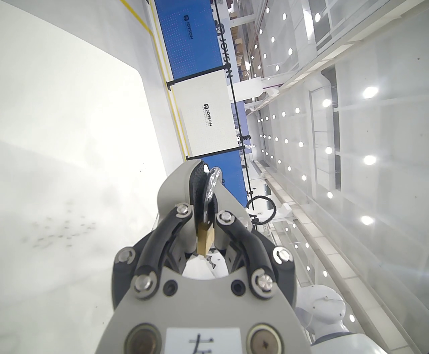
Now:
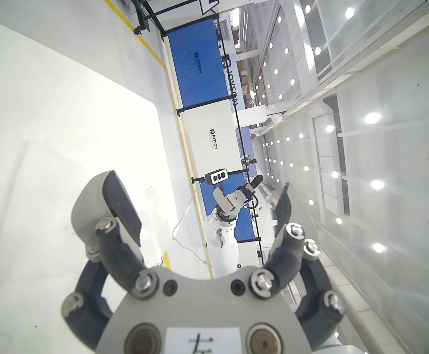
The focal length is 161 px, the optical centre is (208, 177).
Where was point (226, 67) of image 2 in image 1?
[220, 34]
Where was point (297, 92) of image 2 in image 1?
[294, 62]
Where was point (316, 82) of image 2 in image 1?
[315, 52]
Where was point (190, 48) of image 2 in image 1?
[178, 10]
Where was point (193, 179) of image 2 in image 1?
[187, 158]
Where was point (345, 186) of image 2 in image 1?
[338, 162]
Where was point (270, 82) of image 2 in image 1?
[267, 52]
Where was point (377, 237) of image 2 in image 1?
[366, 210]
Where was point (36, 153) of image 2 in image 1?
out of view
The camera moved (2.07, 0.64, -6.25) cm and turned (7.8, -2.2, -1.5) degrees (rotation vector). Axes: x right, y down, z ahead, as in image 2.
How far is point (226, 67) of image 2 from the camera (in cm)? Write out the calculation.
Same point in image 1: (220, 34)
Lens distortion: too large to triangulate
Estimated depth ≈ 277.6 cm
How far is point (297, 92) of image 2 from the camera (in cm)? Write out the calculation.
Same point in image 1: (294, 62)
Lens distortion: too large to triangulate
Estimated depth ≈ 522.4 cm
